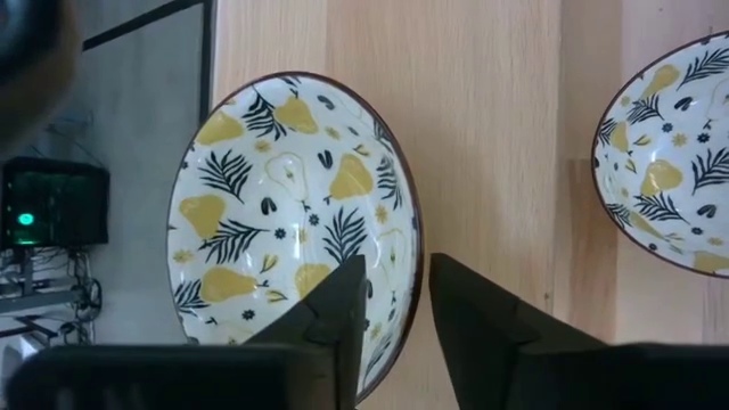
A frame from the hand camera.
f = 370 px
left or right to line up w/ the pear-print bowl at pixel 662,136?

right

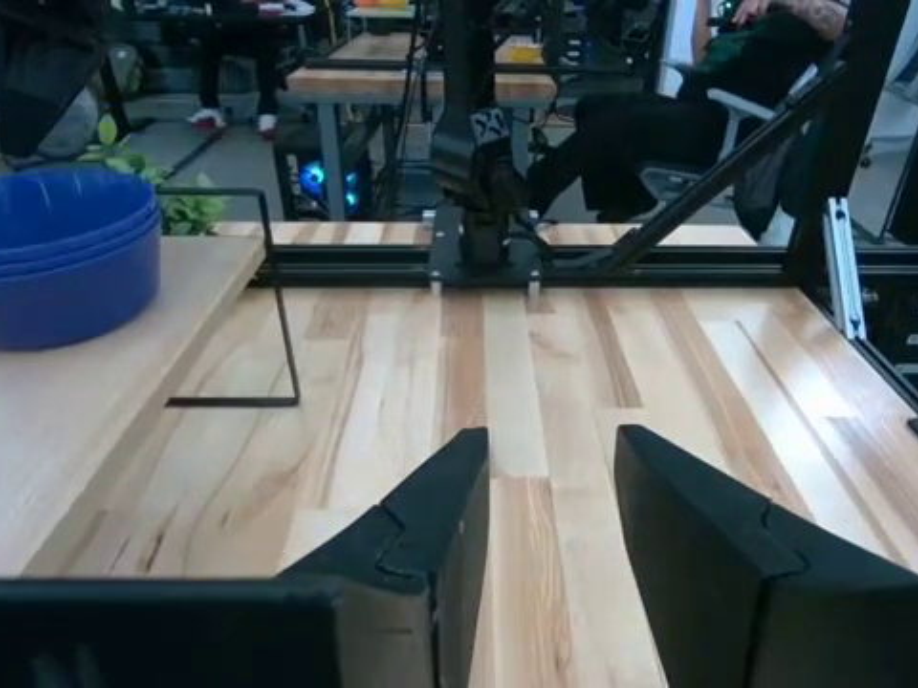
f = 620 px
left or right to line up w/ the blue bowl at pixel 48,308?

left

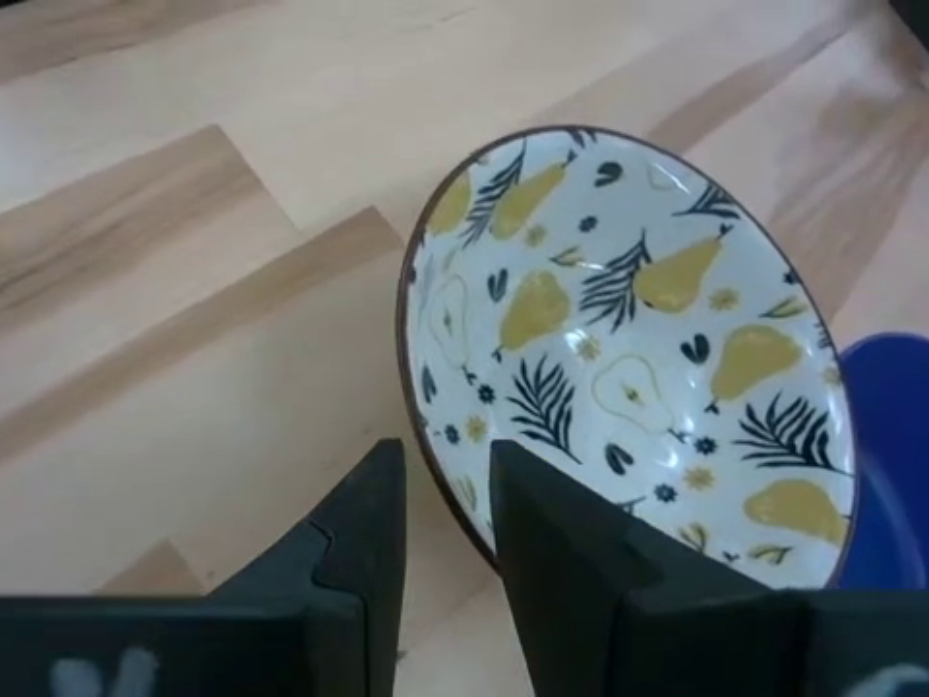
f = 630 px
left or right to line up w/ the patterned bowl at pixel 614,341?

right

